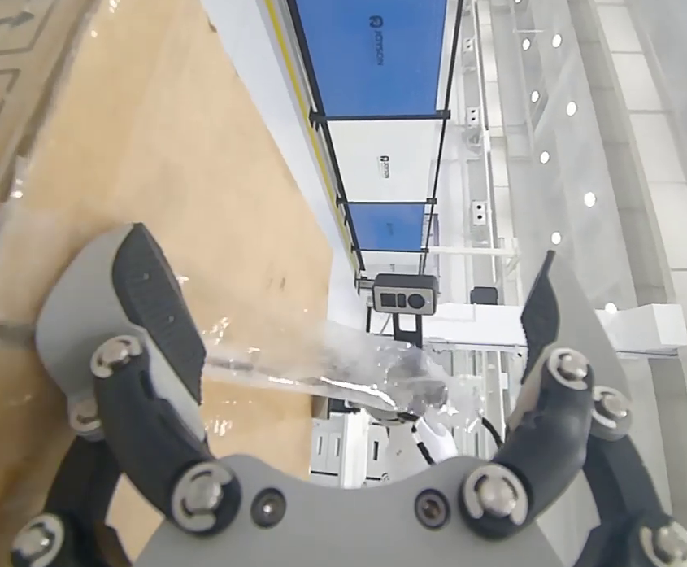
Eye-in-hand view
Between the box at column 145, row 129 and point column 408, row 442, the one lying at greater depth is point column 408, row 442.
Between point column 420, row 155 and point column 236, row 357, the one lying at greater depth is point column 420, row 155.
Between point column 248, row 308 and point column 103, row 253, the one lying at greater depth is point column 248, row 308.
